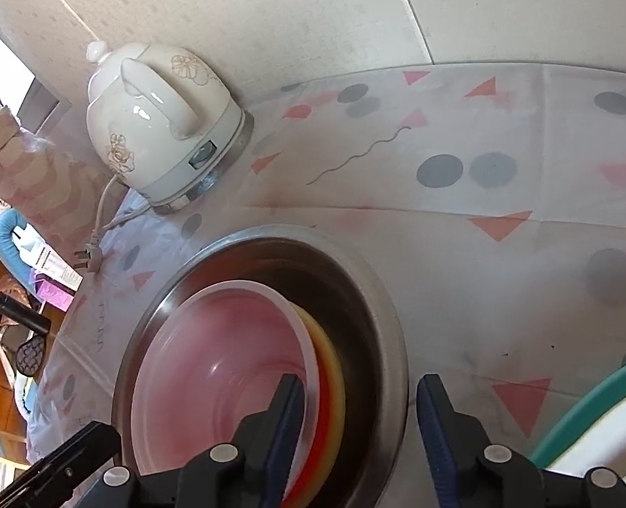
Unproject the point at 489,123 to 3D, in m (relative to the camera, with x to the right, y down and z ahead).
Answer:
(0.118, -0.093, 0.221)

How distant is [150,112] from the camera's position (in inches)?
11.46

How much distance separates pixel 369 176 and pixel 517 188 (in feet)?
0.33

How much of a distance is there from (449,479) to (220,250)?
0.16 m

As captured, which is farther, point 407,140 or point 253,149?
point 253,149

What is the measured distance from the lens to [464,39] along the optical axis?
26.4 centimetres

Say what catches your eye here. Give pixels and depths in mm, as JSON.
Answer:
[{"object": "steel bowl", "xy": [374, 323], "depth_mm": 132}]

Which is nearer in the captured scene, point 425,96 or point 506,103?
point 506,103

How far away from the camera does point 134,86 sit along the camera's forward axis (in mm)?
245

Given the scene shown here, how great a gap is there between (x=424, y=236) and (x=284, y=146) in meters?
0.17

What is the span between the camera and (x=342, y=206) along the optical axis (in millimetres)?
244

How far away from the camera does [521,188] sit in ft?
0.60

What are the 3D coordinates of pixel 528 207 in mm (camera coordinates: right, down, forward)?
(116, -28, 175)

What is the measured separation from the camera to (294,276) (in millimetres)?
171

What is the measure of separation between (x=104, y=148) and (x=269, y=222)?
0.652 feet

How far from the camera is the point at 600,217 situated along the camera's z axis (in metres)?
0.15

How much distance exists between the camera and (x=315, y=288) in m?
0.16

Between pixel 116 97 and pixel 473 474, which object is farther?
pixel 116 97
